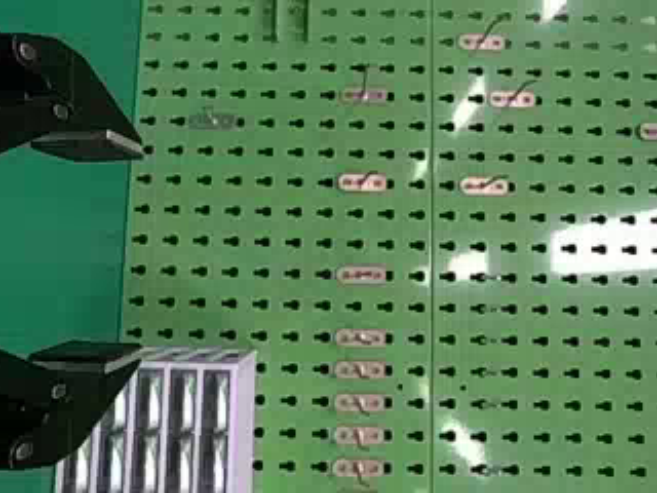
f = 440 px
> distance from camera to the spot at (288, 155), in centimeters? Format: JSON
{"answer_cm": 73.1}
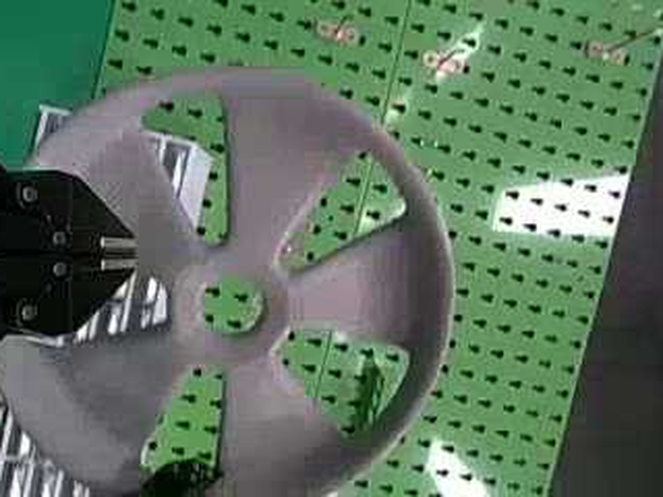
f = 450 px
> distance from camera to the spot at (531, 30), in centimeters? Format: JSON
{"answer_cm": 84.1}
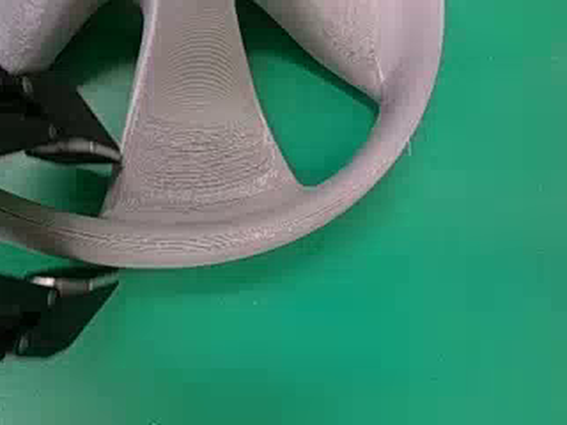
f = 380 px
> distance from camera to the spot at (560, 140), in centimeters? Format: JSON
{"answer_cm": 34.2}
